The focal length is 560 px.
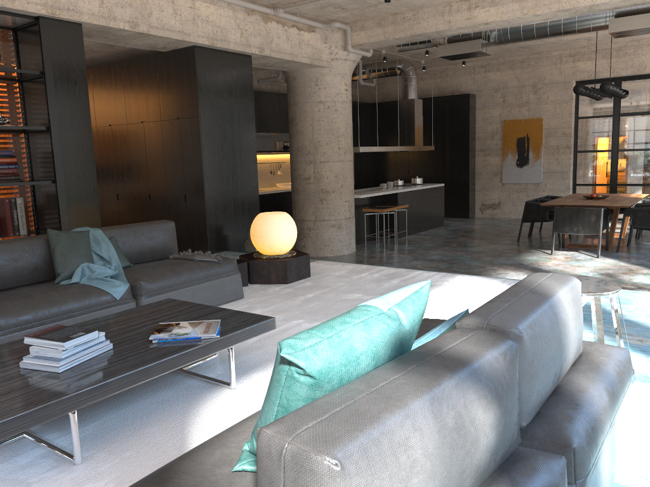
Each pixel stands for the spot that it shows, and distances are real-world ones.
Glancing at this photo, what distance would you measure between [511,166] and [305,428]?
13437 mm

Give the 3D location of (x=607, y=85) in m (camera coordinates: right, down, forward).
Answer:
(4.34, -2.42, 8.63)

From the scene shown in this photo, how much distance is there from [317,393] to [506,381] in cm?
52

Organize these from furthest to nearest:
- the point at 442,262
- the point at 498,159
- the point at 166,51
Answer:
the point at 498,159
the point at 442,262
the point at 166,51

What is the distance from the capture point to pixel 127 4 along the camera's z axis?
5863 millimetres

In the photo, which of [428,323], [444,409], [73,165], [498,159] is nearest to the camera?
[444,409]

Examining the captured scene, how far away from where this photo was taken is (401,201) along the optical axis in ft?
36.1

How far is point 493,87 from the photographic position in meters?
13.5

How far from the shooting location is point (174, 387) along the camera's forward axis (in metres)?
2.94

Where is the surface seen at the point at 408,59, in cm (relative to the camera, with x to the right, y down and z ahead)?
(193, -425, 1298)

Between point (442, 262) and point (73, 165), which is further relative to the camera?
point (442, 262)

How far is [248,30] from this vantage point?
7.32 metres

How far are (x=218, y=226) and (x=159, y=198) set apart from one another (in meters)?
0.98

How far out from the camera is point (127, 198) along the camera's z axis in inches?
315

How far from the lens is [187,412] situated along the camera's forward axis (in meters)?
2.64

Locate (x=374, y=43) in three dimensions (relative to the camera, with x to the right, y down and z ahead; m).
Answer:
(0.76, -3.06, 8.59)

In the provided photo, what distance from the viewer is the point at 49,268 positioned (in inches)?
158

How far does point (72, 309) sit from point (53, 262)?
1.80ft

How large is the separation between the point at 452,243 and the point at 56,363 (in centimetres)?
861

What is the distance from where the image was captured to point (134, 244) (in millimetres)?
4551

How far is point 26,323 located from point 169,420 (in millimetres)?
1351

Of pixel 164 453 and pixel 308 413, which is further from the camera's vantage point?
pixel 164 453

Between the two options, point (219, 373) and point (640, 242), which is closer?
point (219, 373)
